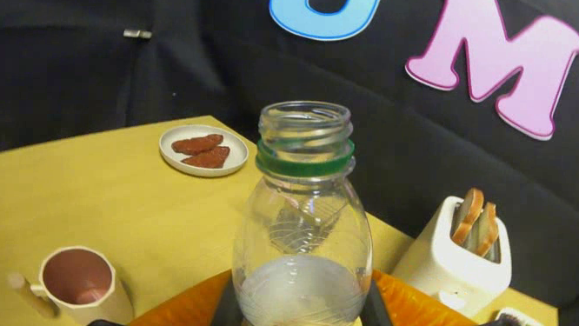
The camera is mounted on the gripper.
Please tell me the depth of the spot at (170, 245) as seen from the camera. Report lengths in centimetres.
approximately 36.5 cm
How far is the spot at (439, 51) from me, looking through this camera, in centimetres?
approximately 46.6 cm
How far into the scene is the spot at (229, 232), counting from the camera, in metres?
approximately 0.423 m
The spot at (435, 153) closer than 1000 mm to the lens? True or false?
true
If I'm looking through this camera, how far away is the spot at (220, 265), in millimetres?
approximately 356 mm
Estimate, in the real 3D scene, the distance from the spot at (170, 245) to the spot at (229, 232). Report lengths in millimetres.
approximately 96 mm
